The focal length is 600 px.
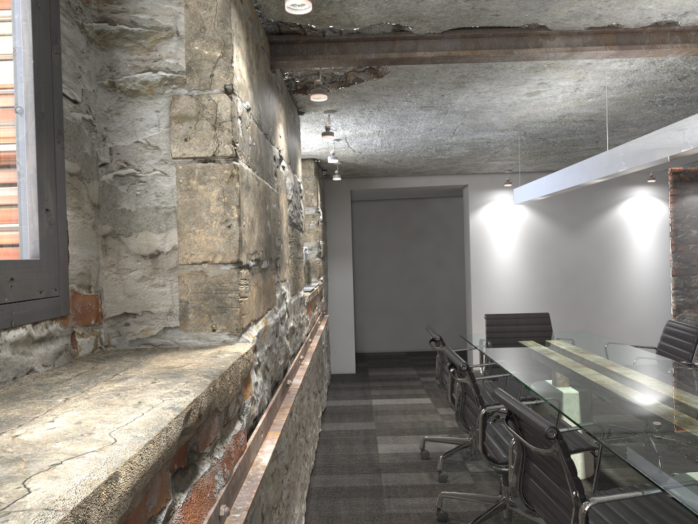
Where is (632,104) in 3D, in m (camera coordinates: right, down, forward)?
(1.69, -0.94, 3.59)

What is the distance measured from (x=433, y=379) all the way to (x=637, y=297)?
245 centimetres

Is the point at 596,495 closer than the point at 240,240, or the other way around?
the point at 240,240

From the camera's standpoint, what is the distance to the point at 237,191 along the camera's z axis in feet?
5.18

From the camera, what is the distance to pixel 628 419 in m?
2.08

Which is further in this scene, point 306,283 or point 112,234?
point 306,283

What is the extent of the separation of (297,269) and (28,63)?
1.99 metres

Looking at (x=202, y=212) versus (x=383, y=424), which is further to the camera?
(x=383, y=424)

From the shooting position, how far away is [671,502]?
196 cm

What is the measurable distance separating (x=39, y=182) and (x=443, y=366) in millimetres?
2962

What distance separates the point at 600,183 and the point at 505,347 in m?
3.67

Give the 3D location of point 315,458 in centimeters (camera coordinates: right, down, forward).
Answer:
(-22, 126, 390)

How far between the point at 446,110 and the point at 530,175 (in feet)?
10.7

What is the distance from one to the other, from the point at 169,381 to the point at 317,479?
2.59m

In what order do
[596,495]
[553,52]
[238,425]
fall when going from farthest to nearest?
1. [553,52]
2. [596,495]
3. [238,425]

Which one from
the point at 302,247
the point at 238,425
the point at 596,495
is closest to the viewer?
the point at 238,425

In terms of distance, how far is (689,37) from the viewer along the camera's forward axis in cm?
237

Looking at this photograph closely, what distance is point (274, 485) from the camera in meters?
2.03

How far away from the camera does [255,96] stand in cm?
193

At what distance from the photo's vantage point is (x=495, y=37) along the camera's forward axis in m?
2.38

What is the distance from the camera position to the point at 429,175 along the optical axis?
6598 mm

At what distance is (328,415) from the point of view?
4.94 meters

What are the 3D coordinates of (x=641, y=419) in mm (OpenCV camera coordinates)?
(1005, 541, 2080)
